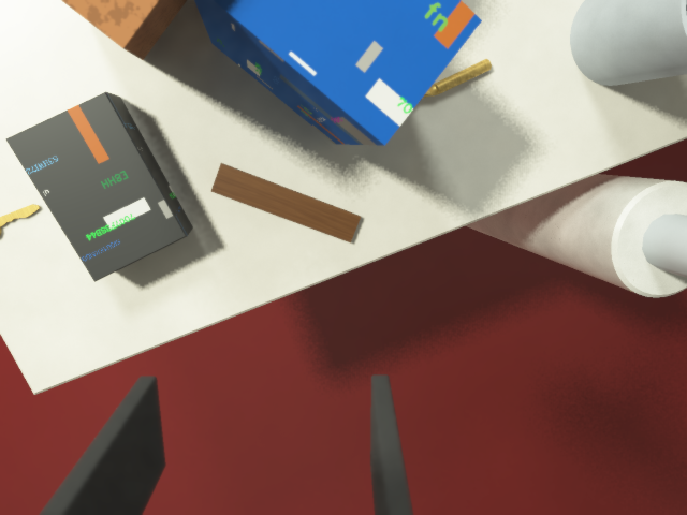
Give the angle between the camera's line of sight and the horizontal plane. 75°.
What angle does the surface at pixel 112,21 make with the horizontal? 10°.
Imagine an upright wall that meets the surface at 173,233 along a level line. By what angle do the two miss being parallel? 90°.
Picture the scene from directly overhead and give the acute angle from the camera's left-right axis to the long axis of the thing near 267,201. 22°.
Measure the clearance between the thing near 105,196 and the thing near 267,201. 2.3 cm.
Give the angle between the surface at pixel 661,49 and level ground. 90°.
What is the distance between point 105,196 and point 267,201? 10.2 cm.
